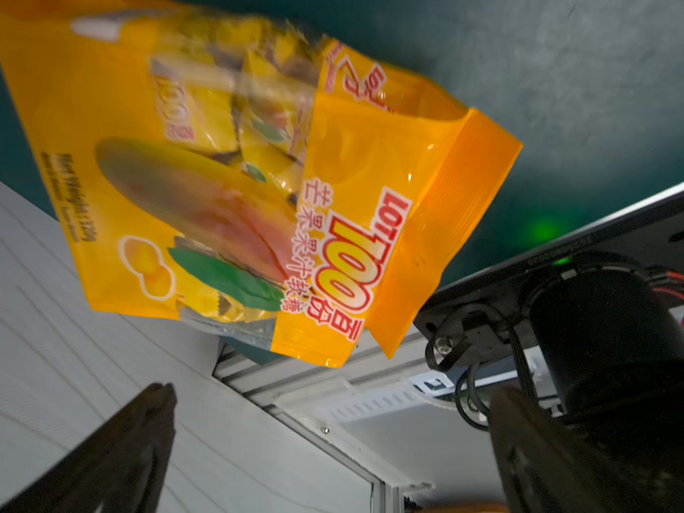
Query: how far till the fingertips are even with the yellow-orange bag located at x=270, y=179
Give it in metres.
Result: 0.056 m.
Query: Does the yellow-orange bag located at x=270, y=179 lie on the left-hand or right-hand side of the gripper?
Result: Left.
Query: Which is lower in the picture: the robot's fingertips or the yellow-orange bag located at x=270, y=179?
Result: The robot's fingertips.
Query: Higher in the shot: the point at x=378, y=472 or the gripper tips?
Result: The gripper tips.
